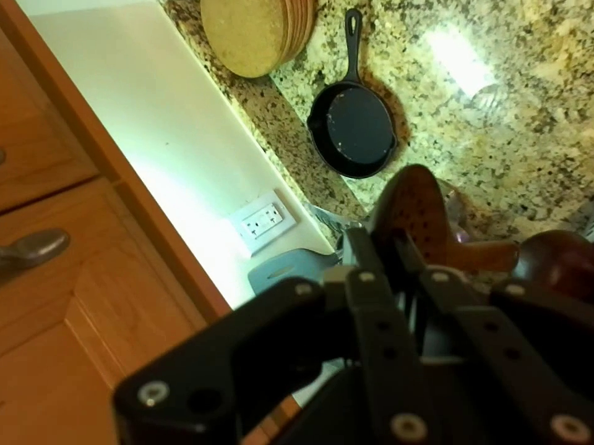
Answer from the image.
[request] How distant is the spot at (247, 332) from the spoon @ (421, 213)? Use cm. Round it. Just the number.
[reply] 11
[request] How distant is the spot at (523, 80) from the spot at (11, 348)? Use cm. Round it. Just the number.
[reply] 59
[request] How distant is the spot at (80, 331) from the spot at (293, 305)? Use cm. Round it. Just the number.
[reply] 15
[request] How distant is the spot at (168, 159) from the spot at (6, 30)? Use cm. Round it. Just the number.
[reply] 39
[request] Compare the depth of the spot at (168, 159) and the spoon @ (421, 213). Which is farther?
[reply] spot at (168, 159)
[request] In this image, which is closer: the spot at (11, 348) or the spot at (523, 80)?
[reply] spot at (11, 348)
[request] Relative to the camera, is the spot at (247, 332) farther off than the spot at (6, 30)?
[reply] no
